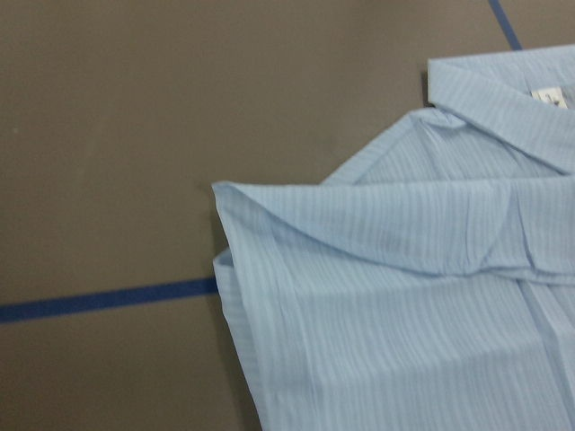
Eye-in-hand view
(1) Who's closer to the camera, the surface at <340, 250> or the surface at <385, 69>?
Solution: The surface at <340, 250>
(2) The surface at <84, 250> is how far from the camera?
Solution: 233 mm
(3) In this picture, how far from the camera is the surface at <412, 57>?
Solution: 319 mm
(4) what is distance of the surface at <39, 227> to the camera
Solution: 235 mm
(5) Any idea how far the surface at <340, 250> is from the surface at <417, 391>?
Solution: 85 mm
